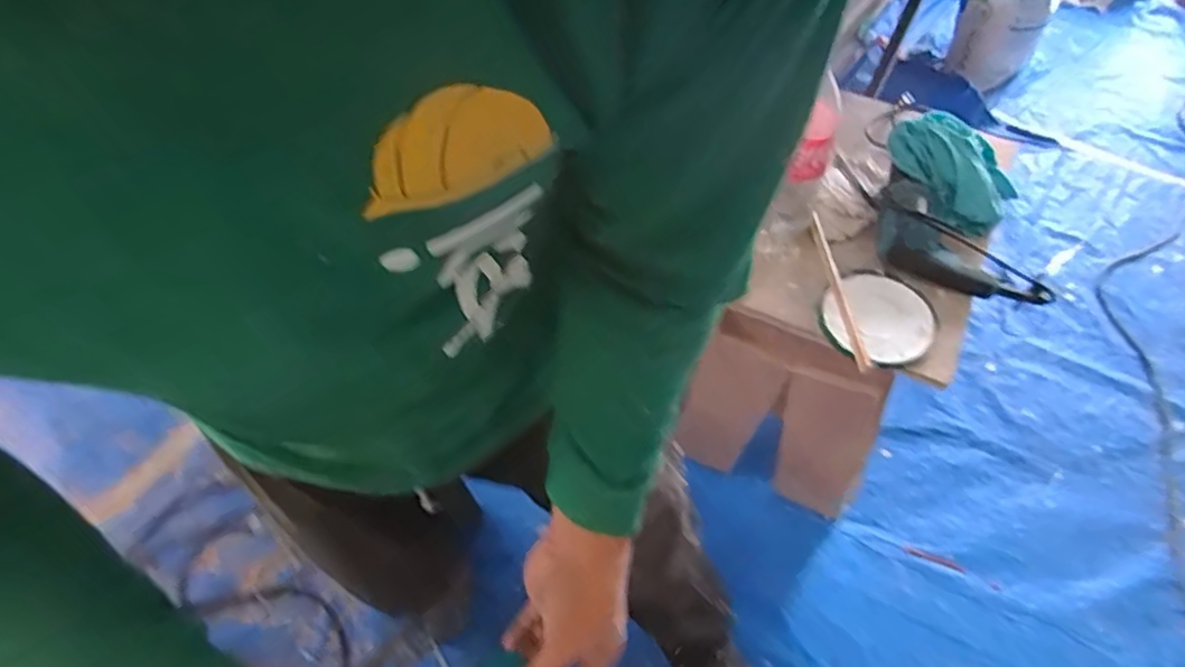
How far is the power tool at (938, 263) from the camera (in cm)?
102.0
